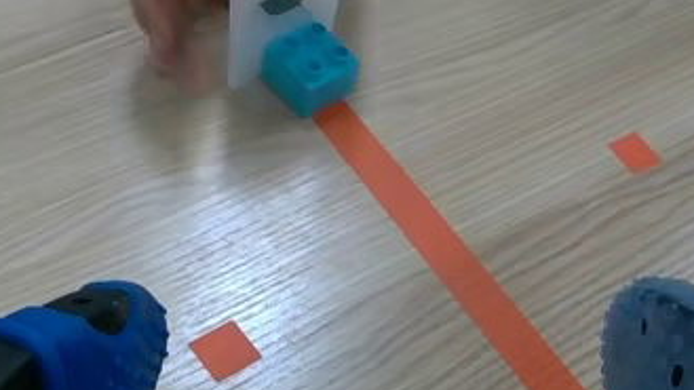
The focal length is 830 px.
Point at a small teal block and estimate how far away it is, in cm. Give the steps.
Location: (309, 68)
Edge pixels: (279, 37), (340, 98)
Size in pixels = √((340 − 279)² + (98 − 37)²) = 86 px
True size ≈ 3.8 cm
Depth = focal length × true size ÷ size in pixels = 830 × 3.8 ÷ 86 = 36.7 cm
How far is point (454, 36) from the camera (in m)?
0.408
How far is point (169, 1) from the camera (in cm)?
35.4
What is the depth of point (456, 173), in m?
0.365
